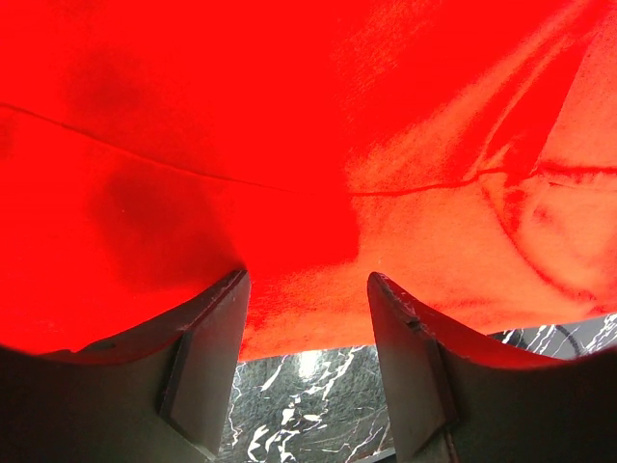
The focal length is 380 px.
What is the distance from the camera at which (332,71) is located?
12.1 cm

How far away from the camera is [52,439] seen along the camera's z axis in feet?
0.157

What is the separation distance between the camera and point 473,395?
0.058m

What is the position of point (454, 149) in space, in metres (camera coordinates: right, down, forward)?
(0.061, -0.036, 0.158)

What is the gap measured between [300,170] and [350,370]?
0.133 meters

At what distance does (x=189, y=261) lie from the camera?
141 mm

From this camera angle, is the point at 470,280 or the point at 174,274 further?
the point at 470,280

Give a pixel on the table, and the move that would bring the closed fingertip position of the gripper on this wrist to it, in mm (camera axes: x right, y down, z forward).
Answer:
(308, 405), offset (1, 81, 71)

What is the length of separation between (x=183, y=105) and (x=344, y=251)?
0.286 feet

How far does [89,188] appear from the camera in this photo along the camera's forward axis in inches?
4.48

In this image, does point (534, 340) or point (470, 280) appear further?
point (534, 340)

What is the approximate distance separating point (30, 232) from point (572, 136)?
230 millimetres

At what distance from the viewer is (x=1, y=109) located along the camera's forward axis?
0.312 ft

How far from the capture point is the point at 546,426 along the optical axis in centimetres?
4.6

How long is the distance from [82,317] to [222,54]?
103 millimetres

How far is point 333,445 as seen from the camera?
0.258 meters

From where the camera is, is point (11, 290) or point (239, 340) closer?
point (11, 290)

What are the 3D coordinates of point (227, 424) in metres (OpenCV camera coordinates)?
(-0.044, 0.101, 0.199)
